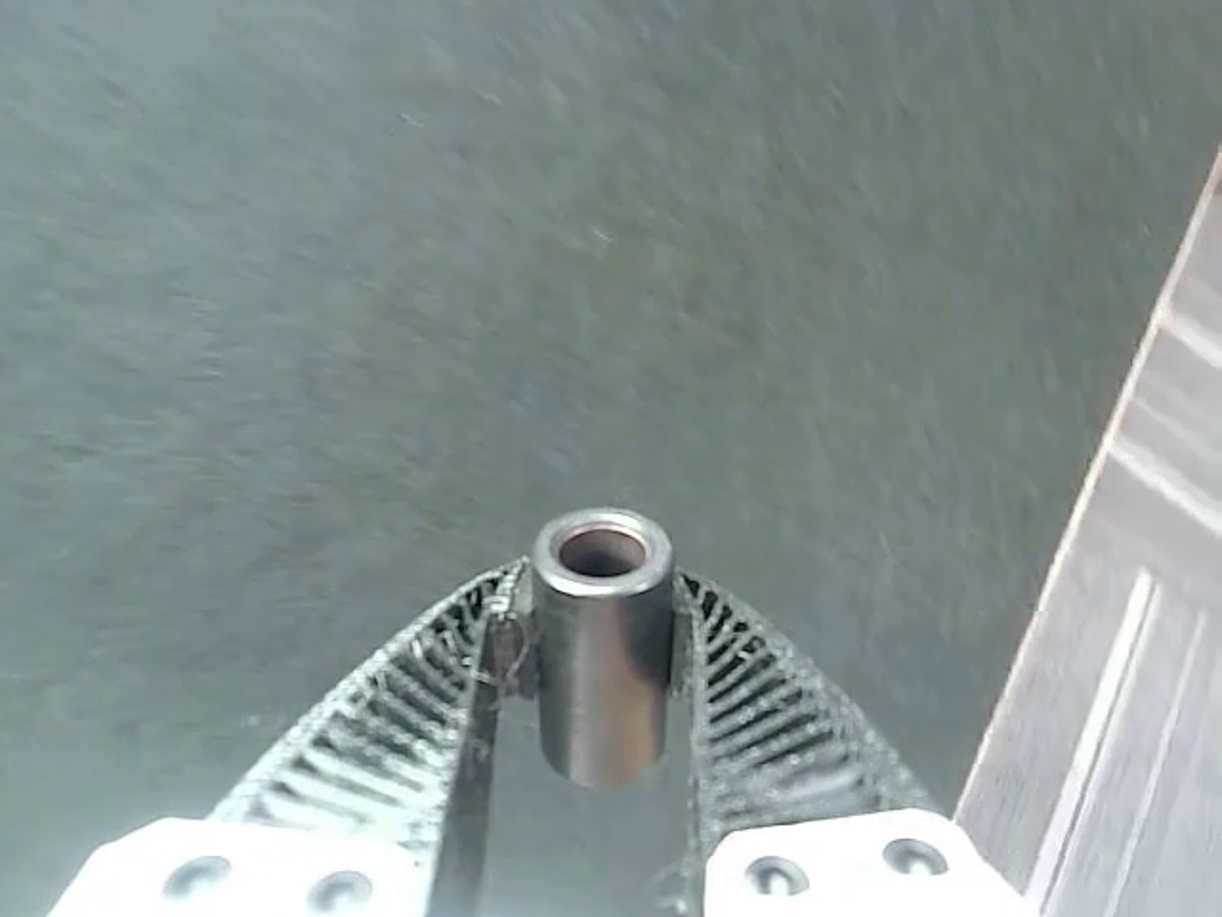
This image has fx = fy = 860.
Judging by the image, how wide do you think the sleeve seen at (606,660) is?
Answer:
Roughly 2 cm
